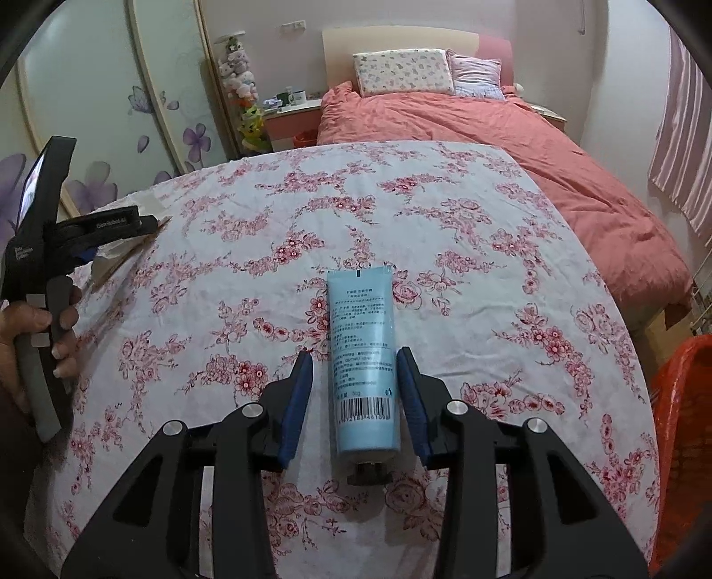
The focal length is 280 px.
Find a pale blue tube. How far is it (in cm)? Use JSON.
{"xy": [367, 411], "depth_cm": 10.0}
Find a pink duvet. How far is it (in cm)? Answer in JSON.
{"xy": [545, 155], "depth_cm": 87.0}
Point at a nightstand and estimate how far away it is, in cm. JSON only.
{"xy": [285, 123], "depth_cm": 162.6}
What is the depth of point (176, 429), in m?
0.06
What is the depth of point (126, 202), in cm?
30.7
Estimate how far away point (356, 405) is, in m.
0.10
